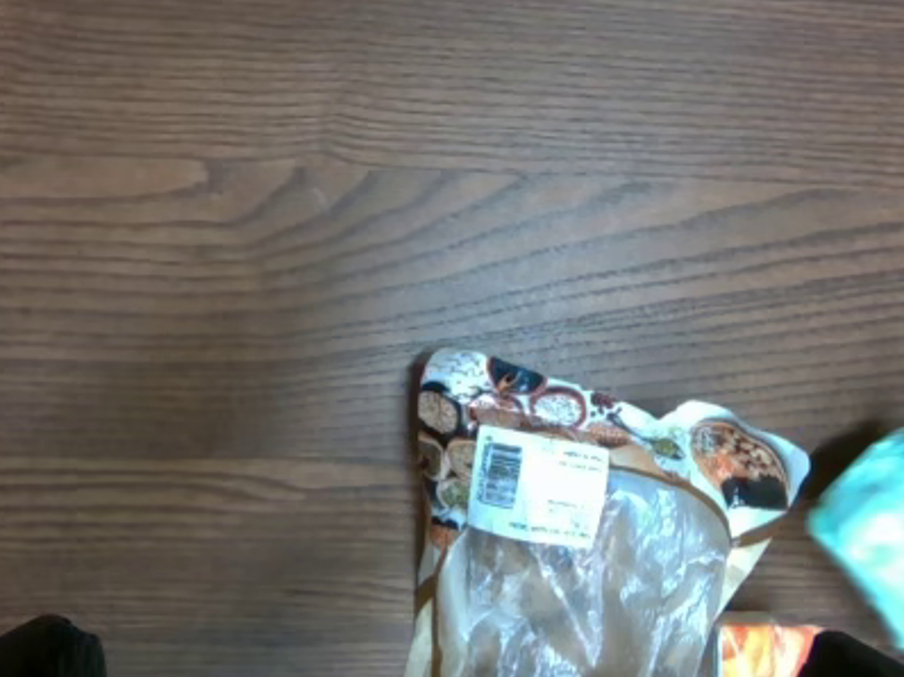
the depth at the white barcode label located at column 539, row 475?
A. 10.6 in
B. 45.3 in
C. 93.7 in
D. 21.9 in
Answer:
A
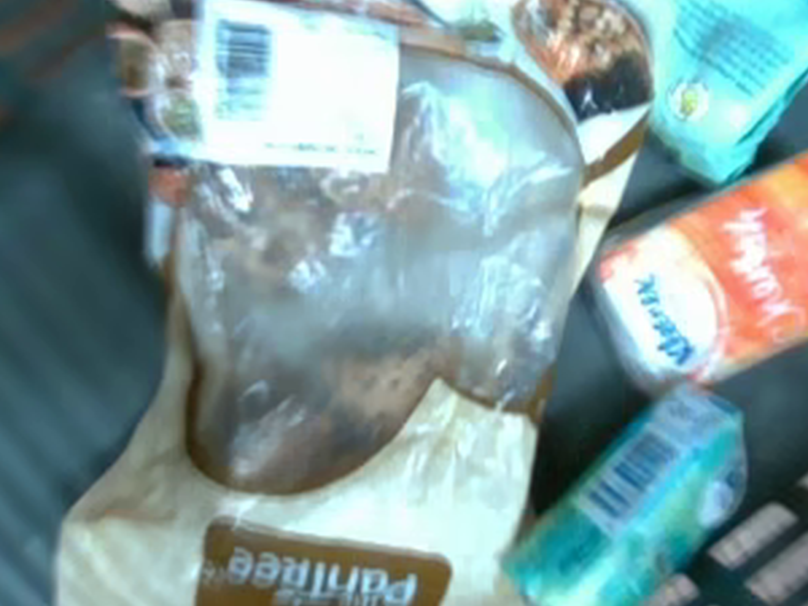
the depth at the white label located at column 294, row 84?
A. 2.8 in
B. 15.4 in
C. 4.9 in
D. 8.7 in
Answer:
D
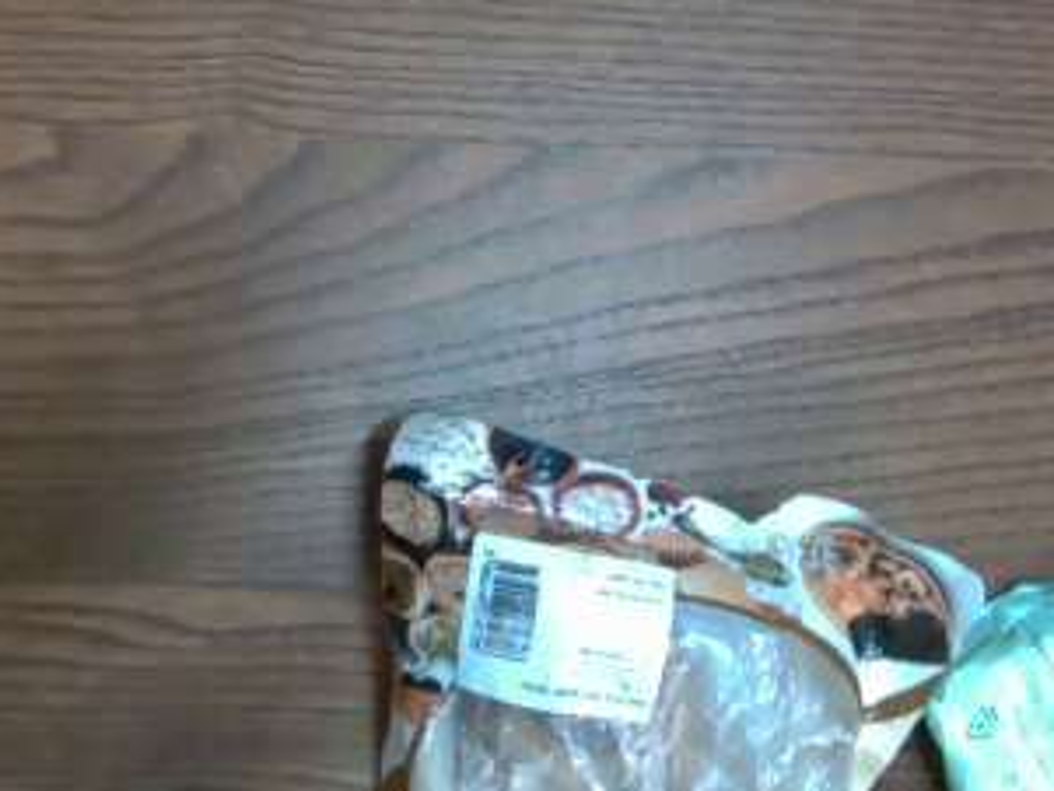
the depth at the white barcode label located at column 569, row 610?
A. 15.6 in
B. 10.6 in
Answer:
B
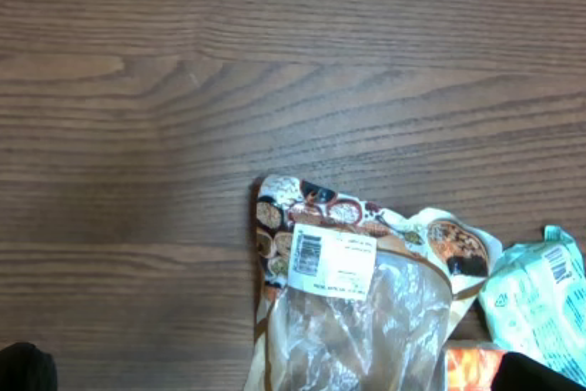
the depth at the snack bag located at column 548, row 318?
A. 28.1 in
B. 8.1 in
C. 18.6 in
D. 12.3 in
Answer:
D
